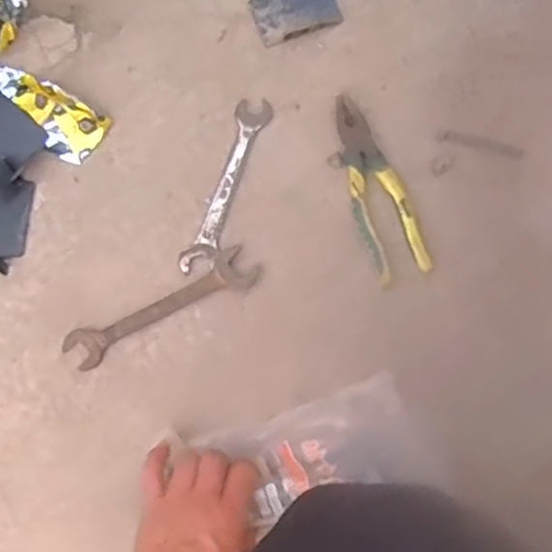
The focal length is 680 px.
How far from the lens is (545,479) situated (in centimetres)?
63.5

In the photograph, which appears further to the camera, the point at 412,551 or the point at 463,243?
the point at 463,243

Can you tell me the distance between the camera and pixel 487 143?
0.695m

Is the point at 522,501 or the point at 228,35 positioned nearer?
the point at 522,501

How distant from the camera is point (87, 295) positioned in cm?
68.8

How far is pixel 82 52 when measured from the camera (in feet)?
2.389

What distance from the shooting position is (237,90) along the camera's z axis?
0.716 metres

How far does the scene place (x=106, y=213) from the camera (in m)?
0.700

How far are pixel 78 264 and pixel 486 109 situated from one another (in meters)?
0.447

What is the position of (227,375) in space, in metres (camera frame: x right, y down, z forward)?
(-0.047, 0.098, 0.678)

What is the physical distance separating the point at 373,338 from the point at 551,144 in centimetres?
27.1

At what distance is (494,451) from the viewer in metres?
0.647

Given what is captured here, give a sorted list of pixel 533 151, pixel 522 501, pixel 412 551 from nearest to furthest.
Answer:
pixel 412 551
pixel 522 501
pixel 533 151

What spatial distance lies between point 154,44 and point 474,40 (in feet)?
1.112

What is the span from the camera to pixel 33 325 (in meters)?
0.685

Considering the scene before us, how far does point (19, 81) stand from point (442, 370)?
20.63 inches

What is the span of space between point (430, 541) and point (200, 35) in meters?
0.557

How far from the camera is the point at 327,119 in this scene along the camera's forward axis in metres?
0.701

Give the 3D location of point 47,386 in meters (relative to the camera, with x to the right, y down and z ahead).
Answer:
(-0.222, 0.107, 0.673)

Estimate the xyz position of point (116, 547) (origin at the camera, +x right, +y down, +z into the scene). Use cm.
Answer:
(-14.9, 25.3, 64.5)

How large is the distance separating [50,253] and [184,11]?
0.294 meters

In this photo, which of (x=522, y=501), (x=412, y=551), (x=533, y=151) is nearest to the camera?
(x=412, y=551)

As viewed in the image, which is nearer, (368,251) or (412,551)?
(412,551)
